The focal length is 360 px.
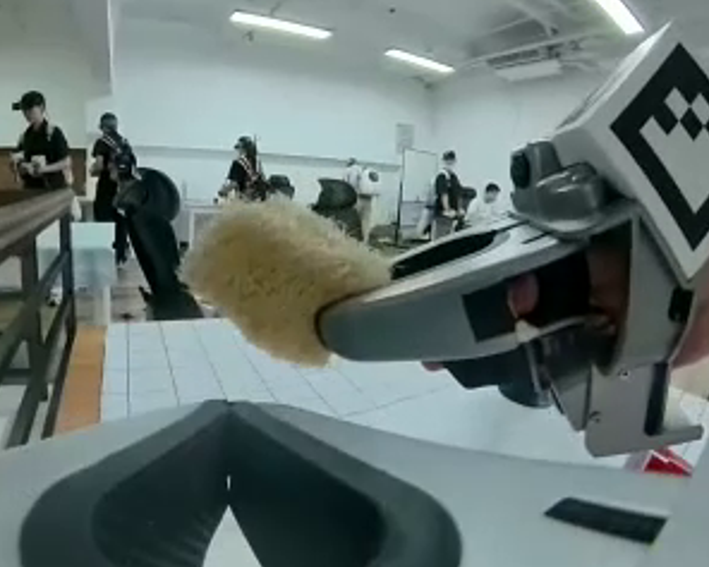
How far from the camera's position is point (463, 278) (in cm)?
13.4

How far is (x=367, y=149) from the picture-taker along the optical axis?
5810 mm

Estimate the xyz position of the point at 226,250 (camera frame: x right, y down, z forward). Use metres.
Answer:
(-0.058, -0.015, 0.159)

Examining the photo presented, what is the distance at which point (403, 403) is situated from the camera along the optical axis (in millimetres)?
577

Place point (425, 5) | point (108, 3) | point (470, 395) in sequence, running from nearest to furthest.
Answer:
1. point (470, 395)
2. point (108, 3)
3. point (425, 5)

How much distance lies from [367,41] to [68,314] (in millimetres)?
5390

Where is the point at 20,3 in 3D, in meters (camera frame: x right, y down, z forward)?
(-3.519, -3.184, 2.134)

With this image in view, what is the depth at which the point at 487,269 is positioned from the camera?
13.4cm

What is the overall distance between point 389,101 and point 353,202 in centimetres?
442.7

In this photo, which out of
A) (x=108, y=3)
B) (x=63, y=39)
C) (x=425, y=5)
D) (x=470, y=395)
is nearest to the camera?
(x=470, y=395)

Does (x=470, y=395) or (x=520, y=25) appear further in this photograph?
(x=520, y=25)

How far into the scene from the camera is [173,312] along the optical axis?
3.576 ft

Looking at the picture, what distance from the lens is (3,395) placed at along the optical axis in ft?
3.356

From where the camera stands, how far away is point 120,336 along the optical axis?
593 mm

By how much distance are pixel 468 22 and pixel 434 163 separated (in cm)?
236.4

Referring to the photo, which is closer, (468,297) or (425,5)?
(468,297)

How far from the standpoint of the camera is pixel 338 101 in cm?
524.4

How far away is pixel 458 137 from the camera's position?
6.127 meters

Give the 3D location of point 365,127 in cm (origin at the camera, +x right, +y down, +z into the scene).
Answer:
(27.1, -247.2, 566.2)

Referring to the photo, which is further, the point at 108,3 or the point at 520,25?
the point at 520,25

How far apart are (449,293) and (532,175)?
0.085 metres

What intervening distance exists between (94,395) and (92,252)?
1.131 m

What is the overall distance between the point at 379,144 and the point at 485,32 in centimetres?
235.4
